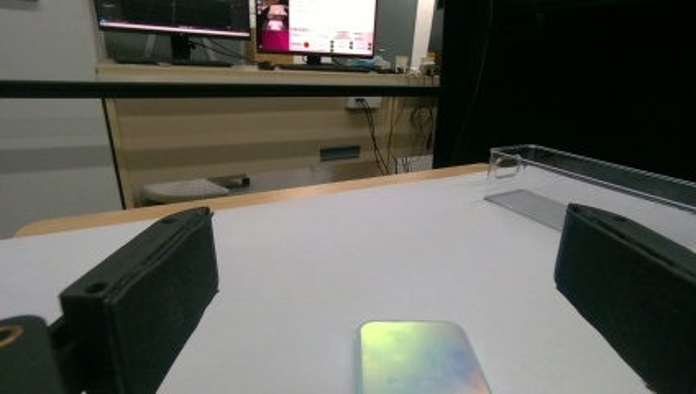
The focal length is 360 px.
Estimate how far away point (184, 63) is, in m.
1.44
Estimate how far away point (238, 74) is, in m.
1.33
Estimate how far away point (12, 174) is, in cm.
109.3
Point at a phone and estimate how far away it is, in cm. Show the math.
Pixel: (419, 360)
Edges: (360, 357), (475, 357)
Apparent span = 475 - 360 = 115 px
Actual span ≈ 7.5 cm
Distance = focal length × actual span / apparent span = 360 × 7.5 / 115 = 23.5 cm
